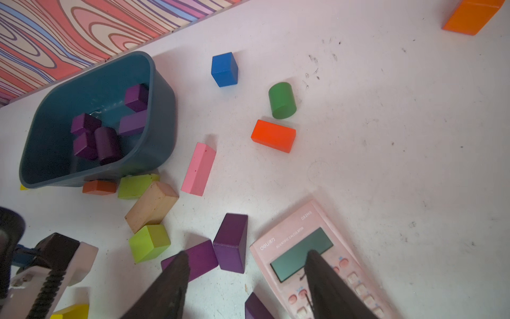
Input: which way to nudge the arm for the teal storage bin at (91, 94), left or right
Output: To line up with the teal storage bin at (91, 94), the gripper must shift left.
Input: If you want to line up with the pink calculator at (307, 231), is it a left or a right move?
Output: With respect to the fingers, the pink calculator at (307, 231) is located on the right.
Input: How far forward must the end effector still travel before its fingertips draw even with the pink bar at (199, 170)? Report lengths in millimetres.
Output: Along the gripper's pointing direction, the pink bar at (199, 170) lies ahead of the fingertips by 132mm.
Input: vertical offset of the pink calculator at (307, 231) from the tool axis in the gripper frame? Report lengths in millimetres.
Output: The up/down offset of the pink calculator at (307, 231) from the tool axis, in the gripper's own frame, is 51mm down.
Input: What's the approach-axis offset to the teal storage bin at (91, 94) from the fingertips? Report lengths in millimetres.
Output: To be level with the teal storage bin at (91, 94), the gripper must still advance 270mm.
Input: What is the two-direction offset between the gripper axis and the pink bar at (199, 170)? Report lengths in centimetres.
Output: The sideways and vertical offset from the gripper's axis to the pink bar at (199, 170) is 6.1cm left and 2.3cm down.
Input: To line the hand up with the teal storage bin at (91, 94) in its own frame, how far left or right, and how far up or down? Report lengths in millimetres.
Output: To line the gripper up with the teal storage bin at (91, 94) in its own frame, it should move 281mm left and 42mm up.
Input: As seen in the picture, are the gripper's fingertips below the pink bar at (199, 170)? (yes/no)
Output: Yes.
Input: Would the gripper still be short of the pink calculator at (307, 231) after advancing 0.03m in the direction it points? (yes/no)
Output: Yes.
